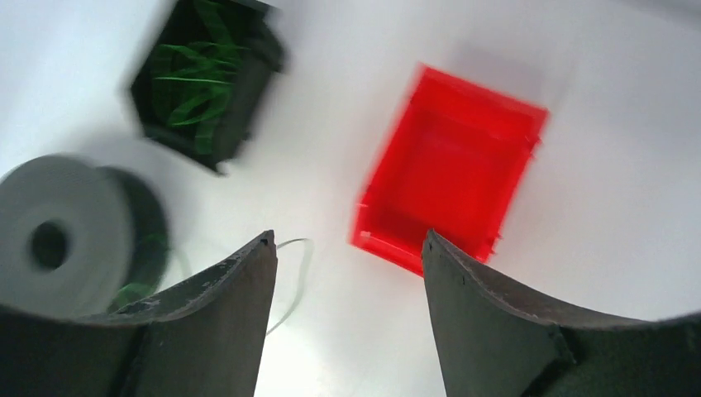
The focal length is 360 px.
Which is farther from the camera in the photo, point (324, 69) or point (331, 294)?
point (324, 69)

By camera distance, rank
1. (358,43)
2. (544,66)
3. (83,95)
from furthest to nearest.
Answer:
1. (83,95)
2. (358,43)
3. (544,66)

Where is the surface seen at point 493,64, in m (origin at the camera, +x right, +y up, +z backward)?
(0.153, 0.148, -0.389)

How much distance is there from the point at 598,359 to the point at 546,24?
0.43 meters

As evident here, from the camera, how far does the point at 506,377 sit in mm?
69

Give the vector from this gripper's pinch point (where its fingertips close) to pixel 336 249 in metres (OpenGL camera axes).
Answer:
(-0.017, -0.038, -0.241)

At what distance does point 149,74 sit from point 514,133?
384mm

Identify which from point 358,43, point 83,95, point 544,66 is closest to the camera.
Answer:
point 544,66

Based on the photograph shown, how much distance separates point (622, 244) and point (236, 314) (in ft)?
1.27

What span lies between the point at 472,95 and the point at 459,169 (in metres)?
0.09

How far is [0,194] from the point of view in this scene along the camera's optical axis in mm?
395

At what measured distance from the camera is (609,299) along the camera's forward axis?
342 mm

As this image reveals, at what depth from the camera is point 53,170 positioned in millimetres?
388

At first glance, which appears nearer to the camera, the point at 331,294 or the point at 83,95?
the point at 331,294

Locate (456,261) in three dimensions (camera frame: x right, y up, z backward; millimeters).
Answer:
(31, -19, -107)

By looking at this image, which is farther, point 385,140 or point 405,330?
point 385,140

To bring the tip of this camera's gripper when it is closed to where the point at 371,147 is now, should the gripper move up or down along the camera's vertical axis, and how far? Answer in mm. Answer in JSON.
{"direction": "up", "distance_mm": 74}

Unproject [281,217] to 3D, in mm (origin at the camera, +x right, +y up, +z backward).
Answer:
(-82, -21, -406)

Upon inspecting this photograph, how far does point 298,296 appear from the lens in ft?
1.28

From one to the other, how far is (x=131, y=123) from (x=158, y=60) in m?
0.12

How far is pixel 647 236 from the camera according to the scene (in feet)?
1.13

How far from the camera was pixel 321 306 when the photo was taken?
386 mm

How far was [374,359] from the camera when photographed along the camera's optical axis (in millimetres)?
370

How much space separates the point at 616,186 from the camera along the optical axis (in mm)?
354

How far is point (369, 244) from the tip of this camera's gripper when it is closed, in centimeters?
19.9

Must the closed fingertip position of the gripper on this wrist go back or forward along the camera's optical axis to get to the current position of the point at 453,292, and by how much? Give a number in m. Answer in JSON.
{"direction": "back", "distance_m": 0.045}

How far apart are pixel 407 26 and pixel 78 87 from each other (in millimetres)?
441
